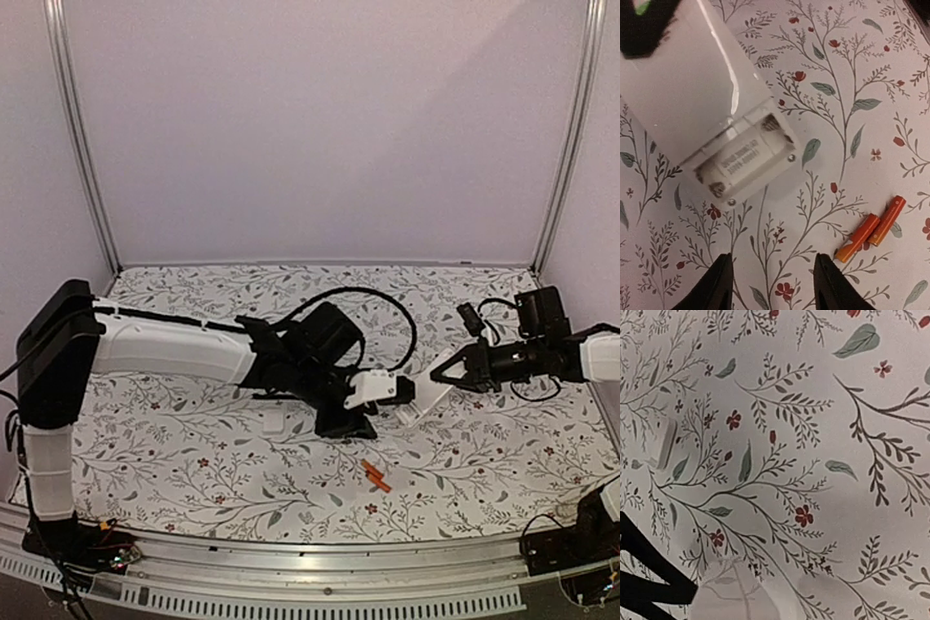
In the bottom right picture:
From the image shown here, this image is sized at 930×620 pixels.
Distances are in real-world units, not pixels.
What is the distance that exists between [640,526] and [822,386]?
0.263 m

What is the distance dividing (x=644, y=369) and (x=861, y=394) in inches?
12.63

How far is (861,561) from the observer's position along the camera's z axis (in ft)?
0.636

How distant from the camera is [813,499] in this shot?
223 mm

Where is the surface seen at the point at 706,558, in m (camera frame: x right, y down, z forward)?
(-0.056, 0.078, 0.288)

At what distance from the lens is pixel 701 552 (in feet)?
0.962

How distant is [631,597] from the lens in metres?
0.195

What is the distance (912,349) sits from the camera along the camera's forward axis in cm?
18.6

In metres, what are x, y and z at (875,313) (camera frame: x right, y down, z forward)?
(0.065, -0.093, 0.205)

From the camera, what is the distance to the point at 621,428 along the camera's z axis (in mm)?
452

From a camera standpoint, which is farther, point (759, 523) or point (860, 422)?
point (759, 523)

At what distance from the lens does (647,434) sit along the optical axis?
0.393m

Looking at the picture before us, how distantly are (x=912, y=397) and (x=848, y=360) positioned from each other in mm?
53

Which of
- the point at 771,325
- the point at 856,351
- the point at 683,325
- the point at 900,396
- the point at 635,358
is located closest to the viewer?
the point at 900,396

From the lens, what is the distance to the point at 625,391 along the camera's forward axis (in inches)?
18.21

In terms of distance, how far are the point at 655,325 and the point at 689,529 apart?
0.282 meters

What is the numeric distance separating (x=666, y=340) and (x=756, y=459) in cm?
22.5

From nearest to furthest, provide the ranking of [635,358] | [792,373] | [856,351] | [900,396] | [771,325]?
1. [900,396]
2. [856,351]
3. [792,373]
4. [771,325]
5. [635,358]

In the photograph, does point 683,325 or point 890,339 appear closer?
point 890,339

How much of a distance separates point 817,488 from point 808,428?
0.134 ft

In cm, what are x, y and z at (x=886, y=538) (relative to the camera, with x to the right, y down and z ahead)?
(6.1, 3.9, 18.6)

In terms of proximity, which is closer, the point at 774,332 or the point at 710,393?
the point at 774,332

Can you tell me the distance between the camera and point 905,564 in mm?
175
